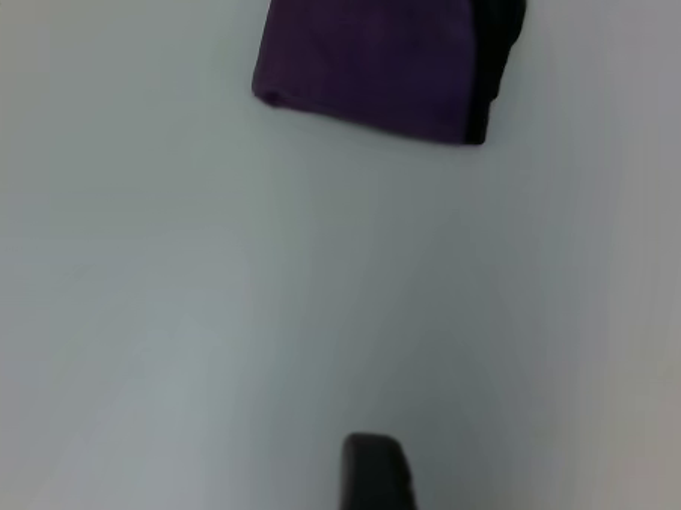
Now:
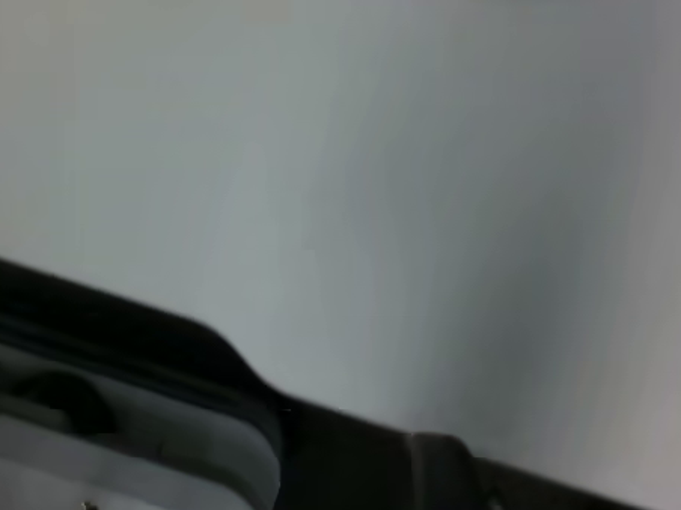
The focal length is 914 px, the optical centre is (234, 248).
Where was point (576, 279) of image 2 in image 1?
[442, 454]
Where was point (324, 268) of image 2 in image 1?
[151, 468]
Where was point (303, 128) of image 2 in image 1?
[115, 303]
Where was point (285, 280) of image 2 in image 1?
[104, 488]
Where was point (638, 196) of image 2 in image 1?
[492, 352]
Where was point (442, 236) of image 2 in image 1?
[285, 416]
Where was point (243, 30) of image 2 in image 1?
[41, 201]
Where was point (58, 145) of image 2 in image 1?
out of view
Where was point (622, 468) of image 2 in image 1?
out of view
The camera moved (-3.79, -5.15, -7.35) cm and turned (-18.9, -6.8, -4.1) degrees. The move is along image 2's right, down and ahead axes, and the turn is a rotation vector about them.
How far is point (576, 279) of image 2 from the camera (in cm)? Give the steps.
In image 1: (442, 454)
Lens distortion: small
Corrected for the turn = (442, 454) rotated by (18.9, 6.8, 4.1) degrees = (550, 169)
Parallax in y = 169 - 279 = -110 px
Pixels from centre = 169 - 248 = -79 px
Depth = (focal length · move down - pixels from centre · move ahead) / parallax = (914 · (-5.15) - (-79) · (-7.35)) / (-110) = (-4707.1 - 580.65) / (-110) = -5287.75 / (-110) = 48.1 cm
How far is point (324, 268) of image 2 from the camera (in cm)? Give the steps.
In image 1: (151, 468)
Lens distortion: small
Corrected for the turn = (151, 468) rotated by (18.9, 6.8, 4.1) degrees = (257, 159)
Parallax in y = 159 - 268 = -109 px
Pixels from centre = 159 - 248 = -89 px
Depth = (focal length · move down - pixels from centre · move ahead) / parallax = (914 · (-5.15) - (-89) · (-7.35)) / (-109) = (-4707.1 - 654.15) / (-109) = -5361.25 / (-109) = 49.2 cm
